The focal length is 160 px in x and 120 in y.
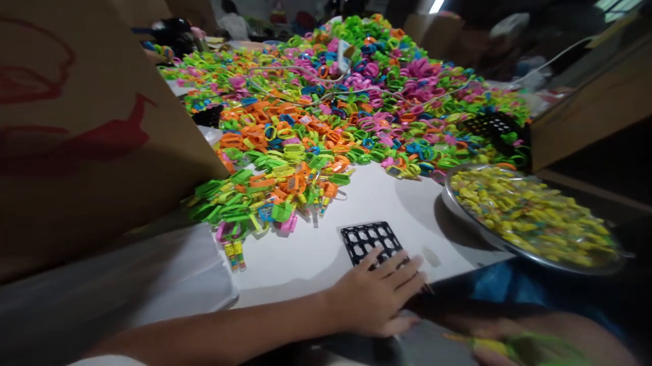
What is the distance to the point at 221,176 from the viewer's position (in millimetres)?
390

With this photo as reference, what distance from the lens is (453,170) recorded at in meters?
0.461

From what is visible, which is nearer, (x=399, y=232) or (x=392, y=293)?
(x=392, y=293)

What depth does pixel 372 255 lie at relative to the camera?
0.297m

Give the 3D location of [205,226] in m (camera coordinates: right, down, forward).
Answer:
(-0.238, 0.118, 0.330)

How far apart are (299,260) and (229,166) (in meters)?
0.350

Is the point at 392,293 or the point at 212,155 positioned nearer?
the point at 392,293

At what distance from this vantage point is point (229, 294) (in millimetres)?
260

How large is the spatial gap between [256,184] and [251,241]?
6.26 inches

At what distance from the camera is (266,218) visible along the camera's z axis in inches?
13.66

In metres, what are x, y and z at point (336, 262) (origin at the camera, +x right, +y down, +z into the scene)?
(0.031, 0.205, 0.313)

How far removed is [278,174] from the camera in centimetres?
38.0

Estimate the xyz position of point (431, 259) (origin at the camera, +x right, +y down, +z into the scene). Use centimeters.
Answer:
(23.8, 21.8, 34.4)

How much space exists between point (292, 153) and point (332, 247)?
34.2 cm

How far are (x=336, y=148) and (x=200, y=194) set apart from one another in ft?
1.424

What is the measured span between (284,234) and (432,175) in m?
0.541

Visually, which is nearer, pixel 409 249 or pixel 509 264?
pixel 409 249

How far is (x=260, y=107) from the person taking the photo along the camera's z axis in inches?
20.94

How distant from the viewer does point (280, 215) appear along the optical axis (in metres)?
0.333

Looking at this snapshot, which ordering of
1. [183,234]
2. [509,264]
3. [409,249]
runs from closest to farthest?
[183,234], [409,249], [509,264]

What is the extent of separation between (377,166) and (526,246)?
1.326 ft

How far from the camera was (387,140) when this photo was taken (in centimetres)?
58.7

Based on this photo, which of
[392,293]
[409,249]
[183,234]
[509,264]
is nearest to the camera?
[392,293]
